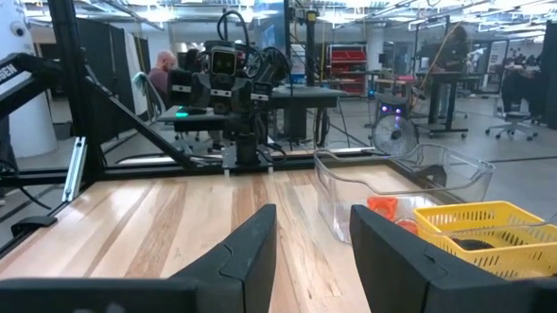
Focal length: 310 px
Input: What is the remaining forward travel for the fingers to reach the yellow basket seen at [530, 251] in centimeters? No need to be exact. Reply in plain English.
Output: 19cm or so.
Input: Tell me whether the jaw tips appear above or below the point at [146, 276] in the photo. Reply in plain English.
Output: In the photo, the jaw tips are above the point at [146, 276].
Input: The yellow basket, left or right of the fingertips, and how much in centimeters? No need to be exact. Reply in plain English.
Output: That's 27cm to the right.
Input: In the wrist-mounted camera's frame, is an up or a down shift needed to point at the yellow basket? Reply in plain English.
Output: The answer is down.
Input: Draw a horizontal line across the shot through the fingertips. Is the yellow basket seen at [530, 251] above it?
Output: No.
